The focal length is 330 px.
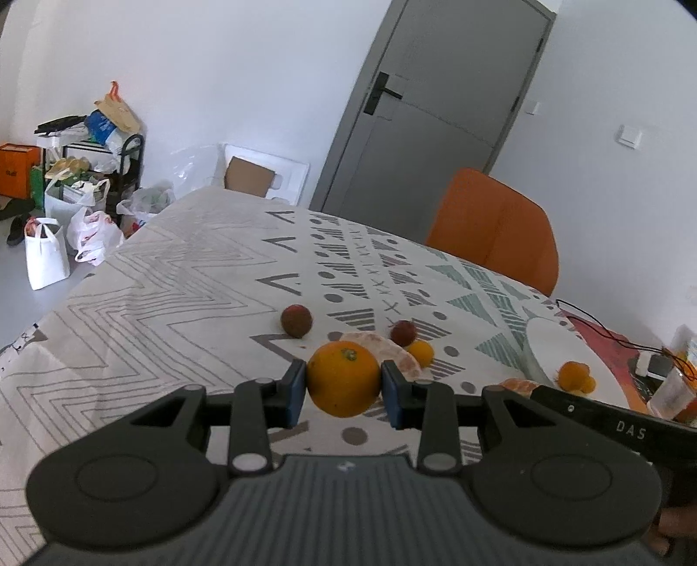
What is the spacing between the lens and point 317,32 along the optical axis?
1.187 m

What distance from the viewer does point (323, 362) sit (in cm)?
13.5

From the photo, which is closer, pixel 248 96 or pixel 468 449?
pixel 468 449

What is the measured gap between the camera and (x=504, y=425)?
0.071 meters

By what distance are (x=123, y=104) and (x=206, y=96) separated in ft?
1.544

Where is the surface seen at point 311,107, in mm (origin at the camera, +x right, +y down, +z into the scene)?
(-170, -909, 1415)

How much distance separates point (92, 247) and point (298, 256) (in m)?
1.239

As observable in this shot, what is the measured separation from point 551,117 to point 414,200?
2.957 ft

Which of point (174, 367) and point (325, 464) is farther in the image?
point (174, 367)

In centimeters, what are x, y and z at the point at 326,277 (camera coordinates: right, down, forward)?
(-2.1, -1.4, 34.4)

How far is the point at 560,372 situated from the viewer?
0.330m

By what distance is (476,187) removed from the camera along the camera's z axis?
76.5 centimetres

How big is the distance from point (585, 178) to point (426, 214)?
3.074 feet

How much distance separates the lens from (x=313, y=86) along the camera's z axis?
1351 mm

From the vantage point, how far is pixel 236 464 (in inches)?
2.28

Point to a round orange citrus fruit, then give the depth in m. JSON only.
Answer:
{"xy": [343, 378], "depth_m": 0.129}

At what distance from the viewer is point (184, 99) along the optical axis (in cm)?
129.1

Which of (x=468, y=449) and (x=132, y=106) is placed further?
(x=132, y=106)
